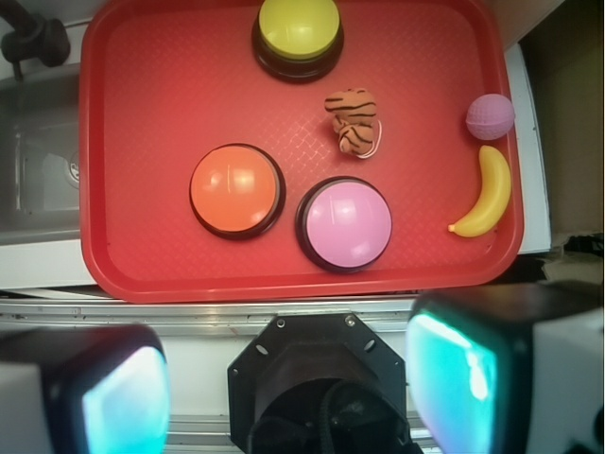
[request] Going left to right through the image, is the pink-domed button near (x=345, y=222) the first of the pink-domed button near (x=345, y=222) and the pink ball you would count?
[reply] yes
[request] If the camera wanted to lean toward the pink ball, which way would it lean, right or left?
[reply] right
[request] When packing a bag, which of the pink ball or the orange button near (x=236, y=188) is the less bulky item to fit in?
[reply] the pink ball
